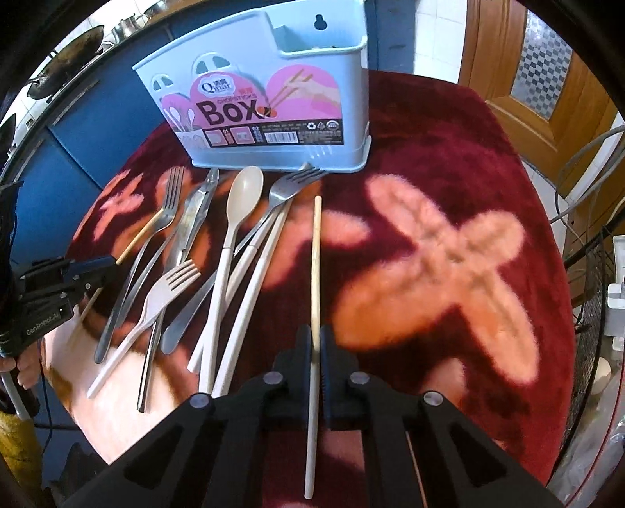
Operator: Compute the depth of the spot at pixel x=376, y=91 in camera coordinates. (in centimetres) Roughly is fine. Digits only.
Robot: 25
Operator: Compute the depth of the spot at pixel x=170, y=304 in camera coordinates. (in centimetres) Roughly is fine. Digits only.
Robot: 15
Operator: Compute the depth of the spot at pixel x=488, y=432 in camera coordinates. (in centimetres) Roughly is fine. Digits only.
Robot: 8
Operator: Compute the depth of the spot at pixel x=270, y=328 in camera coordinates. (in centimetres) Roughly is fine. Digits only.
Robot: 13
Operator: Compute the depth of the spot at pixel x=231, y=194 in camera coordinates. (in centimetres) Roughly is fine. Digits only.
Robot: 17
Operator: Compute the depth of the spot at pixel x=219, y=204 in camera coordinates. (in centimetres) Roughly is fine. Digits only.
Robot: 18
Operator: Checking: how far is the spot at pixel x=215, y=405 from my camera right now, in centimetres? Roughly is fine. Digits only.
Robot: 6
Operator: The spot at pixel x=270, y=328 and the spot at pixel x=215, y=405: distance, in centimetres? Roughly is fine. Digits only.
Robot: 7
